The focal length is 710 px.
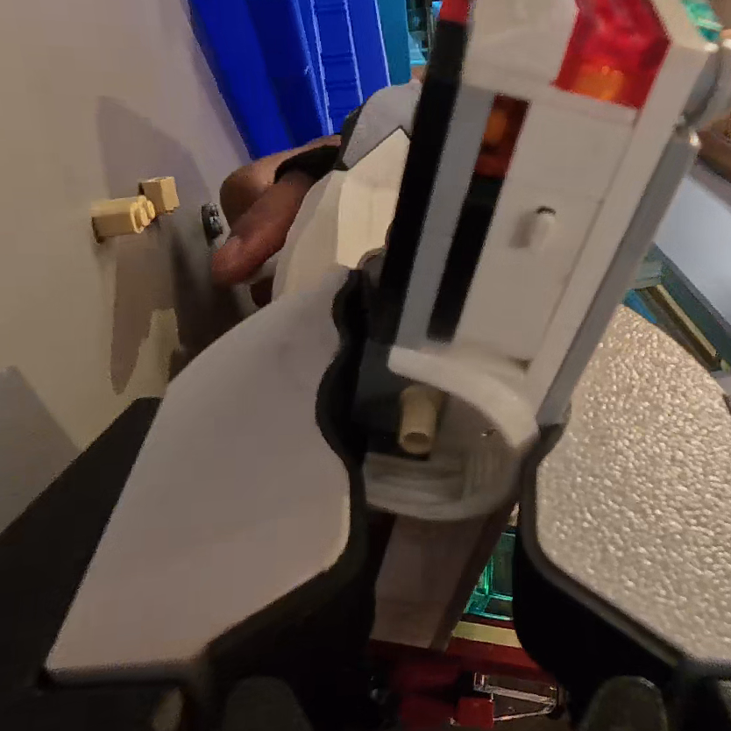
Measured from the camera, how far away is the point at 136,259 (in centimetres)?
21.7

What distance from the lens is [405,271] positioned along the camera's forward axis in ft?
0.24

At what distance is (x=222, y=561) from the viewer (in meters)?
0.07

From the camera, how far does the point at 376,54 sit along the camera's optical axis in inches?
21.62

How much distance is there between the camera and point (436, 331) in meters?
0.08

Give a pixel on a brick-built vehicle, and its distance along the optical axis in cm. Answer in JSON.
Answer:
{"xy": [535, 174], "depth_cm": 6.1}

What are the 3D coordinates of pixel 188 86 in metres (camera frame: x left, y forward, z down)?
(0.076, 0.313, -0.124)

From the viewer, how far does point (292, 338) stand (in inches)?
4.17

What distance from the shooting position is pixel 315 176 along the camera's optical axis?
0.23 m

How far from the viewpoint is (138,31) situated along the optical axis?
253mm

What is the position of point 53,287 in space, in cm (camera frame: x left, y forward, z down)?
(6.7, 16.2, -1.8)
